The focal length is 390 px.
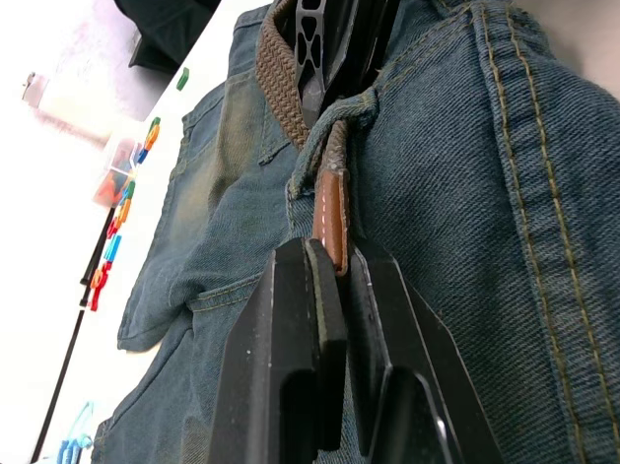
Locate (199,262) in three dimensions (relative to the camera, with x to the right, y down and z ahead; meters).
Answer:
(-0.069, 0.019, 0.242)

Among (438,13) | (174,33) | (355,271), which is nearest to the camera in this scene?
(355,271)

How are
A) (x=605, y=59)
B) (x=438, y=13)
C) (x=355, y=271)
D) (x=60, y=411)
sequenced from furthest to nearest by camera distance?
(x=60, y=411) > (x=438, y=13) > (x=605, y=59) > (x=355, y=271)

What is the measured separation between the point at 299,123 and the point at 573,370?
124mm

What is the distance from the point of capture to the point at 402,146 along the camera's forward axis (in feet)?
0.362

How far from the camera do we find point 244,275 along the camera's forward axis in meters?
0.220

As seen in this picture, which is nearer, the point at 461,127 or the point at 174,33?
the point at 461,127

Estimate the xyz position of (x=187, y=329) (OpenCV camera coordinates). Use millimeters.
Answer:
(-85, 67, 268)

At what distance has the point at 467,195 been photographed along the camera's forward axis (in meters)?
0.093

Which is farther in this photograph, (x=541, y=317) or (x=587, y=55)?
(x=587, y=55)

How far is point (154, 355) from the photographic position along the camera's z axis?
0.311 meters

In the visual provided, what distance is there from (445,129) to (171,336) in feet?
0.811

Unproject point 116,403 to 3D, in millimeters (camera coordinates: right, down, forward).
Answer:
(-174, 155, 347)

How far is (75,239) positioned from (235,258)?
1.894 ft

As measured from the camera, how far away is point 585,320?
0.073 m

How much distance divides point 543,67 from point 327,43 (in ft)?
0.230

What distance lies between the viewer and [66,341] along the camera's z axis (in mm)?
596

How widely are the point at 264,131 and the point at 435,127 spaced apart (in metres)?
0.207

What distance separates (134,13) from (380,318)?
96.4 cm

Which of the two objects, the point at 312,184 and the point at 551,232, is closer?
the point at 551,232

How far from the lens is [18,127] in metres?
0.700

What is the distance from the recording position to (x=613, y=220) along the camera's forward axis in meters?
0.077

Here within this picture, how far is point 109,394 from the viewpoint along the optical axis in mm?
372
